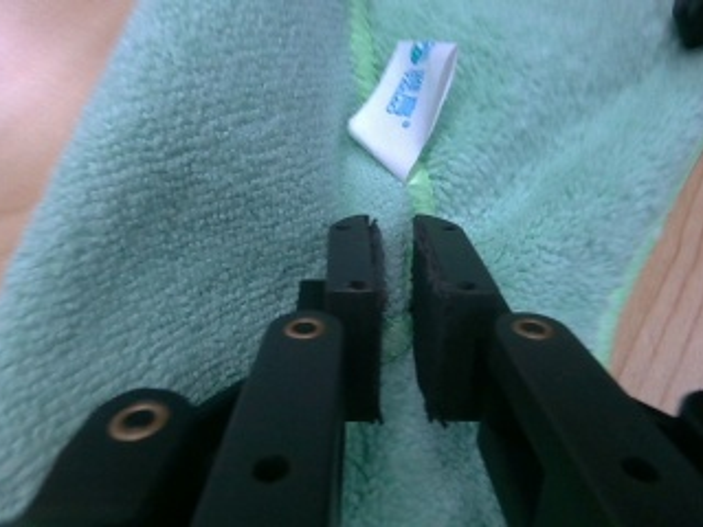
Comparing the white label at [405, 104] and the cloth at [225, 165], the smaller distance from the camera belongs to the cloth.
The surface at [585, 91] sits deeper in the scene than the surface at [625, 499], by 8.4cm.
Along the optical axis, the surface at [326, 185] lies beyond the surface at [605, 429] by 5.9cm.
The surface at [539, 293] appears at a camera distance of 10.2cm.
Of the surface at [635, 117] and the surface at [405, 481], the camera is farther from the surface at [635, 117].
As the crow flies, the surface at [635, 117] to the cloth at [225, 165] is 10.7cm.
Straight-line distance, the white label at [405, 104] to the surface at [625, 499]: 10.1cm.
